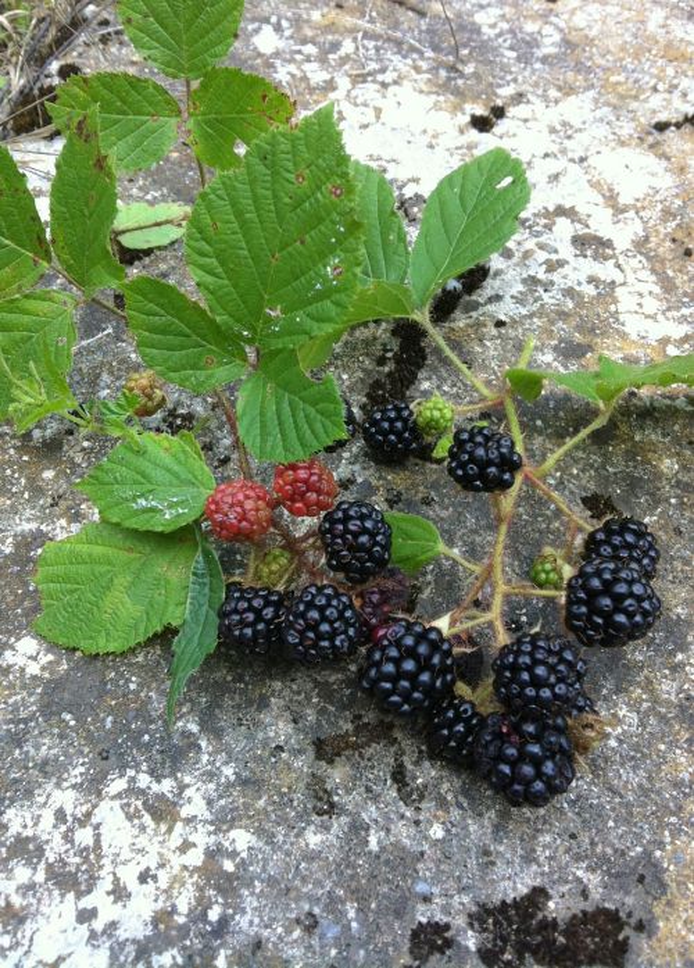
(1) What distance separates the ripe black blackberry @ (525, 756) from the camera? (Unit: mm)
Solution: Roughly 271 mm
(2) Depth of the green leaf @ (281, 236) from the viewer? (Unit: mm)
Solution: Roughly 301 mm
(3) Estimate the distance between the camera and the spot at pixel (659, 499). (Unit: mm)
Solution: Roughly 337 mm
(4) Camera-to-spot at pixel (249, 506) range? (Unit: mm)
Solution: Roughly 301 mm
(5) Tell me how far into the scene the spot at pixel (400, 832) sits, measured from the camera. (Unit: mm)
Solution: Roughly 283 mm
(6) If I'm looking through this camera, how far away is the spot at pixel (146, 321)? (Unit: mm)
Solution: Roughly 309 mm
